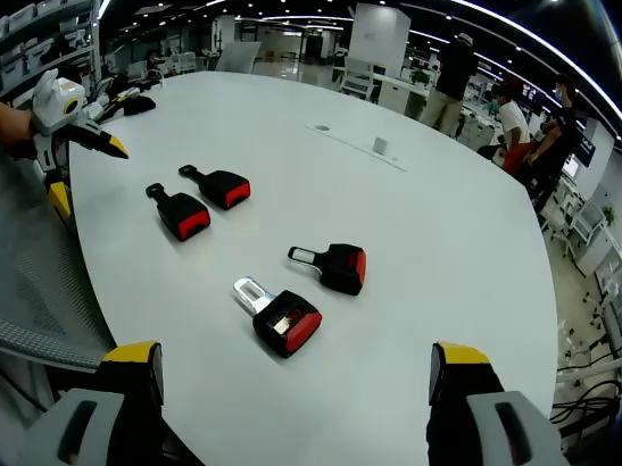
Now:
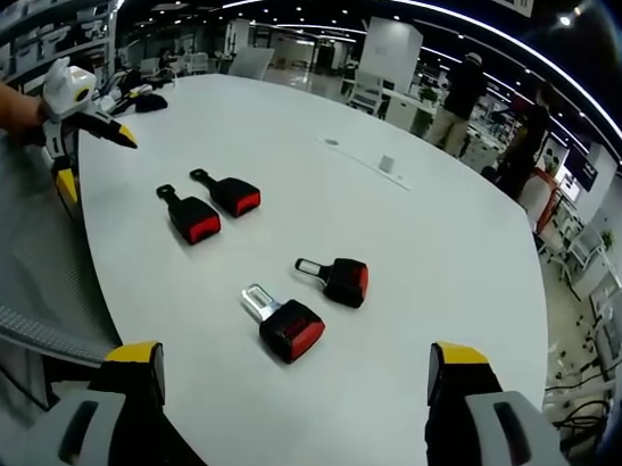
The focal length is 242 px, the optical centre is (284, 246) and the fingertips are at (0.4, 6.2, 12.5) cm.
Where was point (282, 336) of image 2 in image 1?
[277, 329]
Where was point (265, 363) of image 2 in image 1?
[261, 358]
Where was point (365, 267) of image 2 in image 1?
[362, 252]
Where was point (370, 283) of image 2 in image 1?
[367, 268]
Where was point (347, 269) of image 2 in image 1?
[343, 255]
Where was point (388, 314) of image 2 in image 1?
[386, 300]
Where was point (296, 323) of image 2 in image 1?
[291, 315]
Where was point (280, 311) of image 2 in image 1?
[274, 304]
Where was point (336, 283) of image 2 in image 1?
[332, 270]
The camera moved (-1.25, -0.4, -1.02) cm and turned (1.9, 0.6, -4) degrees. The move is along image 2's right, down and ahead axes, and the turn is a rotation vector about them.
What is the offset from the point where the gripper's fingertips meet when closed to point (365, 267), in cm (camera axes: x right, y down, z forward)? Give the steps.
Match in image 1: (362, 252)
Lens distortion: small
With the camera's turn undone = (362, 252) rotated by (-1.9, -0.6, 4) degrees = (358, 265)
Parallax in x = 358 - 365 = -7 px, too small to triangulate
Estimated depth ≈ 28.9 cm
Right of the camera ≈ 10.2 cm
Down from the camera ≈ 2.7 cm
Offset = (right, down, depth) - fingertips = (10.2, 2.7, 28.9) - (0.4, 6.2, 12.5) = (9.8, -3.5, 16.4) cm
Between the fingers? no
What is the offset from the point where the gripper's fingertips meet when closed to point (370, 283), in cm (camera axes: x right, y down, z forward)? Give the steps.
Match in image 1: (367, 268)
Lens distortion: small
With the camera's turn undone = (367, 268) rotated by (-1.9, -0.6, 4) degrees = (362, 282)
Parallax in x = 362 - 370 = -8 px, too small to triangulate
Estimated depth ≈ 30.6 cm
Right of the camera ≈ 11.5 cm
Down from the camera ≈ 5.0 cm
Offset = (right, down, depth) - fingertips = (11.5, 5.0, 30.6) - (0.4, 6.2, 12.5) = (11.1, -1.2, 18.1) cm
Between the fingers? no
